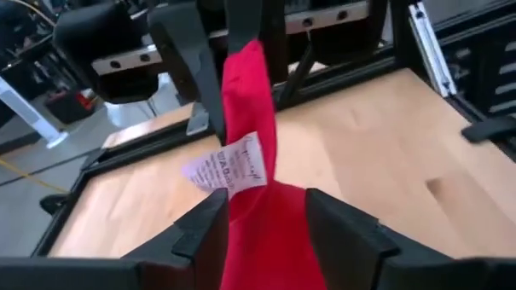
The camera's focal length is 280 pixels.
The scene depth at the small white tag is 0.12m.
To line up with the small white tag, the gripper must shift left.
